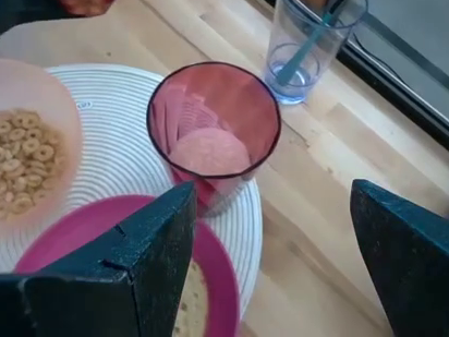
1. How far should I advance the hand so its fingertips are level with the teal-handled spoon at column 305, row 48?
about 262 mm
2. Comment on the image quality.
Slightly soft and low-resolution, but adequately lit.
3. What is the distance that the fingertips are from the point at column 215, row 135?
about 228 mm
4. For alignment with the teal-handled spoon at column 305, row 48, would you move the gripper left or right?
right
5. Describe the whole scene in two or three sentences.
A light wooden table holds a round white placemat with a translucent pink cup, a bowl of ring-shaped cereal and a magenta dish with pale food in it. A clear bluish cup with a teal utensil stands near the top, beside a dark-edged metallic surface. Two dark gripper fingers reach in from the bottom and right.
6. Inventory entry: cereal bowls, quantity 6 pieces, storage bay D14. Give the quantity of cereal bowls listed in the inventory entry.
6 pieces
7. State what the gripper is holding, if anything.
The gripper's fingers are open with nothing held between them.
